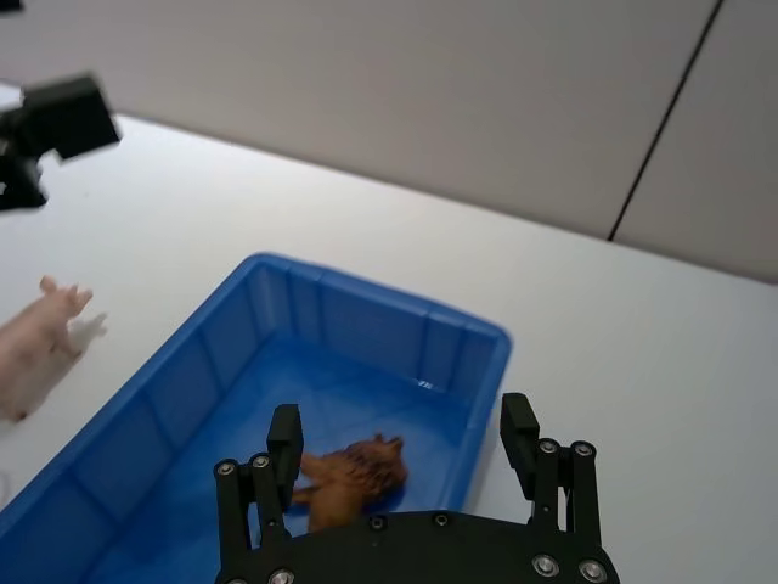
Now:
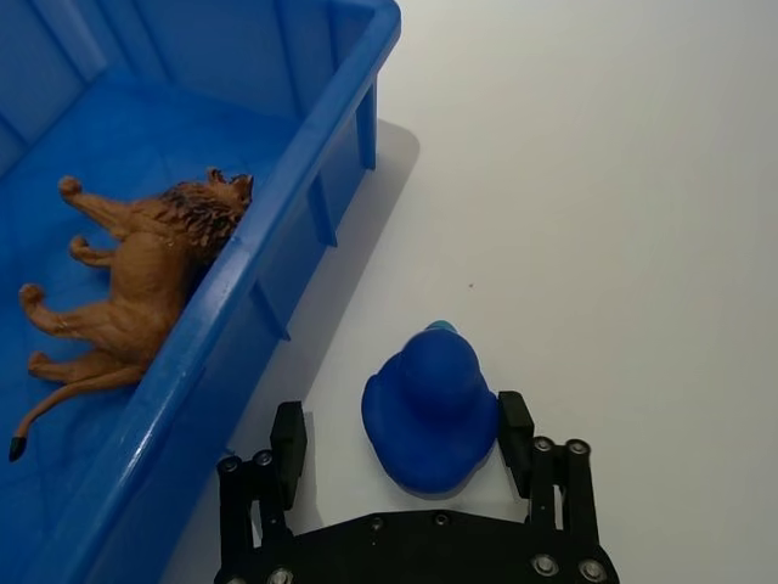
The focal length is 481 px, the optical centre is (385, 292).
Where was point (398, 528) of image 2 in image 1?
on the gripper
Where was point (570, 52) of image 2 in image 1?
[606, 328]
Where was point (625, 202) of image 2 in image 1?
[665, 458]
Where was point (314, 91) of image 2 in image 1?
[437, 367]
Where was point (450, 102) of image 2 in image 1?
[524, 367]
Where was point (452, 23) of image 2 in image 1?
[518, 300]
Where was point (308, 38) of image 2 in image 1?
[443, 341]
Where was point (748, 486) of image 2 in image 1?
out of view
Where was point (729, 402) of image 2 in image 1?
out of view
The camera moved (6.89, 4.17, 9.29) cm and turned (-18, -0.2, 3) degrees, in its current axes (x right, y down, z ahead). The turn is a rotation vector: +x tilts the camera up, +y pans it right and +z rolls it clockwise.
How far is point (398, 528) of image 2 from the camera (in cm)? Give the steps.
Match in image 1: it moves with the camera, so can't triangulate
Estimated depth ≈ 11.0 cm
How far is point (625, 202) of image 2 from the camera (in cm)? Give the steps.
Match in image 1: (665, 458)
Lens distortion: small
Corrected for the turn = (665, 458) rotated by (18, 0.2, -3) degrees = (657, 287)
Shift in y = 287 − 202 = 85 px
Pixels from centre = 287 − 292 = -5 px
Depth = (focal length × move down − pixels from centre × move ahead) ÷ shift = (481 × 4.17 − (-5) × 9.29) ÷ 85 = (2005.77 − (-46.45)) ÷ 85 = 2052.22 ÷ 85 = 24.1 cm
